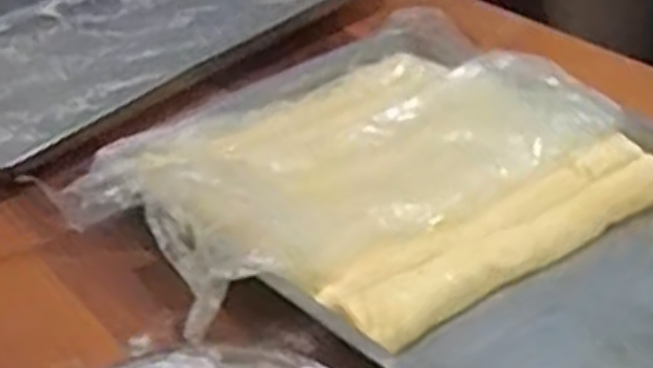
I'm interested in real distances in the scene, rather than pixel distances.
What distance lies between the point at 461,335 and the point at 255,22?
25.70 inches

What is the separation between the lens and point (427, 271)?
82.8 centimetres

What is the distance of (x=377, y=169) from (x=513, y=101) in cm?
15.3

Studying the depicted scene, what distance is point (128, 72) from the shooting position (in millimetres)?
1235

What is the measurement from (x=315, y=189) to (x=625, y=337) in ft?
0.914

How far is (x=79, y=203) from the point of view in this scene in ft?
3.091

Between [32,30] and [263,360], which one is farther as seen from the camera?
[32,30]

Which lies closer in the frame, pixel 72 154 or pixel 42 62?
pixel 72 154

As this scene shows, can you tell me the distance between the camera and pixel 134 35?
1299 mm

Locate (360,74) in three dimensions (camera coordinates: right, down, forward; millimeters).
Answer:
(37, -117, 1120)

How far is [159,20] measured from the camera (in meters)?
1.345

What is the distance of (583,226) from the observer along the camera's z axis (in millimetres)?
882

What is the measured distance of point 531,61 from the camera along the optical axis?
39.82 inches

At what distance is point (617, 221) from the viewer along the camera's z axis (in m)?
0.889

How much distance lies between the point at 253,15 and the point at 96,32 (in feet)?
0.658

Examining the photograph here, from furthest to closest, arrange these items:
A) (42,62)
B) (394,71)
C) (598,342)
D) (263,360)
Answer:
(42,62) > (394,71) > (598,342) > (263,360)

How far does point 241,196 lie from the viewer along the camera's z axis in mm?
867

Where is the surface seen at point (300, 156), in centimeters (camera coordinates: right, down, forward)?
(-2.4, -2.5, 95.5)

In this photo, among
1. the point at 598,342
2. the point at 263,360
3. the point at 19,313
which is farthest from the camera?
the point at 19,313

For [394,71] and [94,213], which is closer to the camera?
[94,213]

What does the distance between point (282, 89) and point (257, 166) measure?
0.191 m

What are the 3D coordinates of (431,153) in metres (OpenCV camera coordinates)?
(0.095, -0.028, 0.952)

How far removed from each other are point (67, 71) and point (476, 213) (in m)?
0.577
